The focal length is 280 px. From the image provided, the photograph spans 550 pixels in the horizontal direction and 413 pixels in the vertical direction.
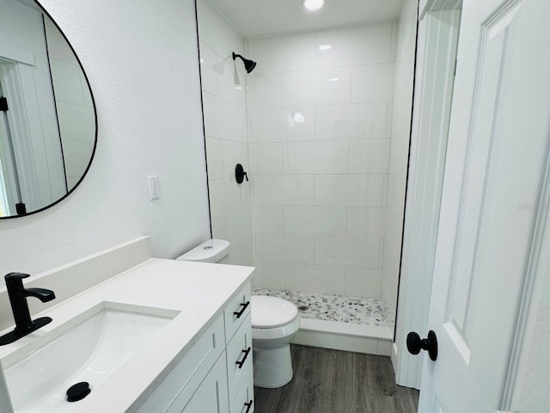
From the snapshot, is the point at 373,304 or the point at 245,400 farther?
the point at 373,304

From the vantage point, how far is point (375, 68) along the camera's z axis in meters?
2.19

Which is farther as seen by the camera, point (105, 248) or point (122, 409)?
point (105, 248)

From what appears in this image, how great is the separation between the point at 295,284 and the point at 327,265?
0.39 meters

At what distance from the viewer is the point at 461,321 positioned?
601 millimetres

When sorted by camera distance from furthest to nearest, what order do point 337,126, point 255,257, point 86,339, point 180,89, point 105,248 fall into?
point 255,257 > point 337,126 > point 180,89 > point 105,248 > point 86,339

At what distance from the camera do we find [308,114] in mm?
2385

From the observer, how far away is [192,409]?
0.81 metres

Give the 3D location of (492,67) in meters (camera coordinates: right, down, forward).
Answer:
(0.39, -0.25, 0.50)

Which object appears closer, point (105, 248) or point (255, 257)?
point (105, 248)

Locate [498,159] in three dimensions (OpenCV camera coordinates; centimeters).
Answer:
(38, -8, 47)

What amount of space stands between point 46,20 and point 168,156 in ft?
2.27

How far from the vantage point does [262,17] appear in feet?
6.66

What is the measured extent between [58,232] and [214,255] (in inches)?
31.0

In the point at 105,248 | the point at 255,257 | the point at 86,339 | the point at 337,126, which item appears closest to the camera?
the point at 86,339

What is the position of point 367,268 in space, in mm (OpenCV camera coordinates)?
(842, 560, 2510)

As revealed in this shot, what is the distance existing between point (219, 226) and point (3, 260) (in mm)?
1309

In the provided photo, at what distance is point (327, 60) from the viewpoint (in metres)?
2.26

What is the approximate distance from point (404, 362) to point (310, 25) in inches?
97.2

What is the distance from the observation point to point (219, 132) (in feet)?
6.66

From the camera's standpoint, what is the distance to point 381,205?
2.37m

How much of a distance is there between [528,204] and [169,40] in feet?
5.52

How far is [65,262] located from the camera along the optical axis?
977 mm
